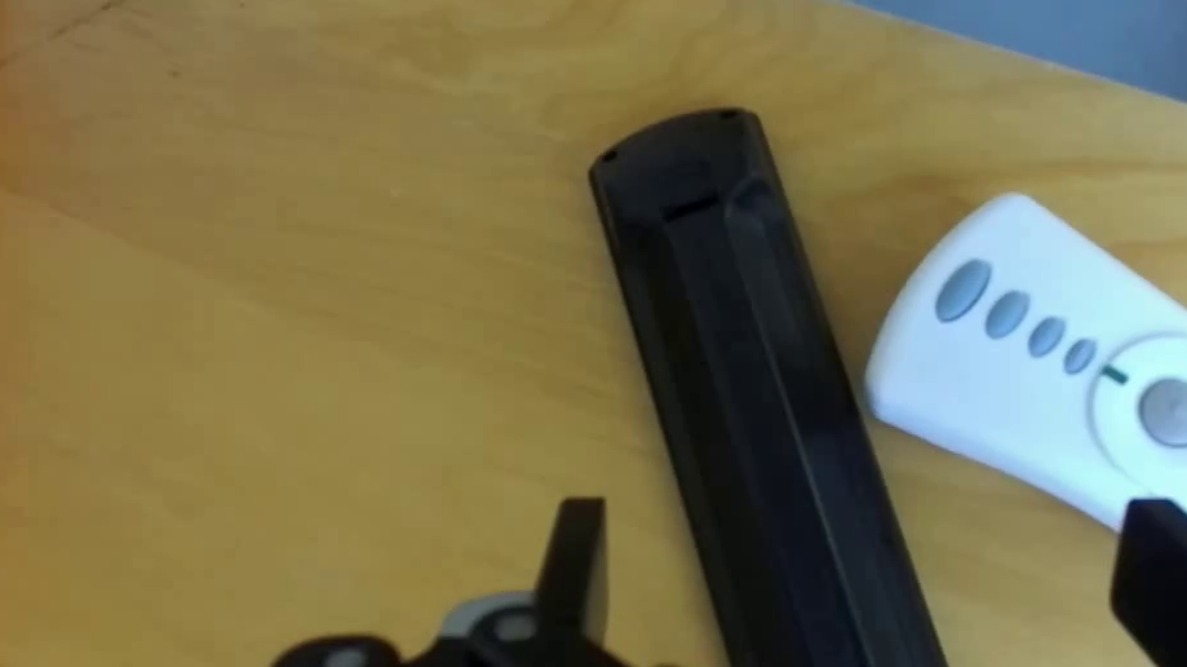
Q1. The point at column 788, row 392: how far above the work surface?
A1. 23 millimetres

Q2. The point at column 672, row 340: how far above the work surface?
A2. 22 millimetres

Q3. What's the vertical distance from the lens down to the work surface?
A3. 243 millimetres

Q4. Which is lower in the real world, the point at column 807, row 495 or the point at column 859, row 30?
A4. the point at column 859, row 30

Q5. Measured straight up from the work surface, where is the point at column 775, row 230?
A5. 20 millimetres

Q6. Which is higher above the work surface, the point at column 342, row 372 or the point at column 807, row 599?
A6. the point at column 807, row 599

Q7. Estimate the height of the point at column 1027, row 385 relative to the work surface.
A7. 32 millimetres

